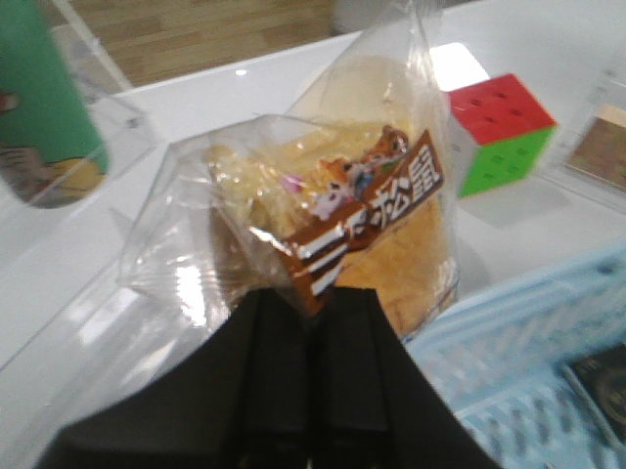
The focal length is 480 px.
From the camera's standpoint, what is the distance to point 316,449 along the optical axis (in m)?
0.073

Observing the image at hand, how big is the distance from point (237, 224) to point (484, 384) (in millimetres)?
366

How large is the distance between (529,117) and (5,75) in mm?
444

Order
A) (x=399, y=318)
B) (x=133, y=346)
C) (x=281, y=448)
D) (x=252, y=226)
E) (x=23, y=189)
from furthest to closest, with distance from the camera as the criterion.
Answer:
(x=133, y=346) > (x=23, y=189) > (x=399, y=318) > (x=252, y=226) > (x=281, y=448)

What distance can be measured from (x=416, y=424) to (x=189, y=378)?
36 millimetres

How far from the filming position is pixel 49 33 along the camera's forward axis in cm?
25.4

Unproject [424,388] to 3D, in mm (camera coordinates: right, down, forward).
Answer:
(18, 29, 80)

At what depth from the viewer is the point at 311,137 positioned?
140 mm

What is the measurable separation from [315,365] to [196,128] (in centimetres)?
56.5

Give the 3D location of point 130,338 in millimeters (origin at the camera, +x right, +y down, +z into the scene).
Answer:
(-176, 121, 463)

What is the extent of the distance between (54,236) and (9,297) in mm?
76

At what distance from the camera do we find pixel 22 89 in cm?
24.3

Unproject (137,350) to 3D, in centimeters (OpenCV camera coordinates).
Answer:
(-16.7, 13.0, 45.7)

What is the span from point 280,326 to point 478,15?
0.754 metres

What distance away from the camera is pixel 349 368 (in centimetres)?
8.3

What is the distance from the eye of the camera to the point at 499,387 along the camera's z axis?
414 mm

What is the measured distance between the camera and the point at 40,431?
0.415 metres

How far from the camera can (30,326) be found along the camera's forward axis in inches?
18.60

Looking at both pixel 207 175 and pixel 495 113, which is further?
pixel 495 113

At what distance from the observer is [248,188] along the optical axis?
0.383ft

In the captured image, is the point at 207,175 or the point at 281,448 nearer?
the point at 281,448

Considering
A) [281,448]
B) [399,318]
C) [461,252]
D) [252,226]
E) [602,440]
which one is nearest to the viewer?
[281,448]

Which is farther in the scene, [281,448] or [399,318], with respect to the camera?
[399,318]
